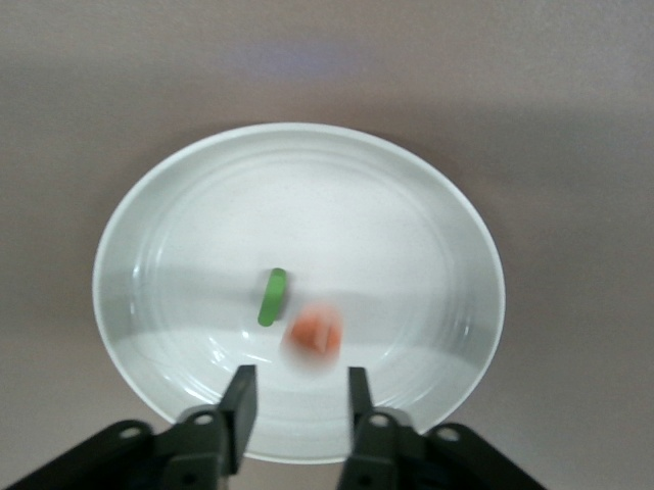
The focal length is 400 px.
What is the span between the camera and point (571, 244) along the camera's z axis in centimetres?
20.1

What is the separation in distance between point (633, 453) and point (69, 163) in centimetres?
38.3

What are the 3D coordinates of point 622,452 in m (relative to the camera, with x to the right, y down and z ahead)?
(0.199, 0.140, 0.267)

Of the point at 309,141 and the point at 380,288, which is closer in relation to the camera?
the point at 309,141

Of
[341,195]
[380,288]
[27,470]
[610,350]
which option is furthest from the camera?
[27,470]

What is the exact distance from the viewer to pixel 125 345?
0.671 ft

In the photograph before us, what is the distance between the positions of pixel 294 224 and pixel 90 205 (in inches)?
3.98

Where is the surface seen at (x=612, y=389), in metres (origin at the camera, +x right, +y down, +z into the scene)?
(0.175, 0.089, 0.243)

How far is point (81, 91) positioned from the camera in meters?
0.17

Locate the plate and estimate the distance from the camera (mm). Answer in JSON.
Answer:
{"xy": [409, 204], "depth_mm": 184}

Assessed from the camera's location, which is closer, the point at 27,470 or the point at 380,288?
the point at 380,288

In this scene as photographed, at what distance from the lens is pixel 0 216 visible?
19.5 centimetres

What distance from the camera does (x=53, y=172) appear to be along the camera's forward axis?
18.6cm

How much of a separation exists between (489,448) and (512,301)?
0.13 metres

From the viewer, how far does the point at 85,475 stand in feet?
0.31

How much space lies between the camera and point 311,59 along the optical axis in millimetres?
165

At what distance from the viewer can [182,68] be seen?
16.6 centimetres

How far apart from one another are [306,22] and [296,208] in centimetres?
7.9
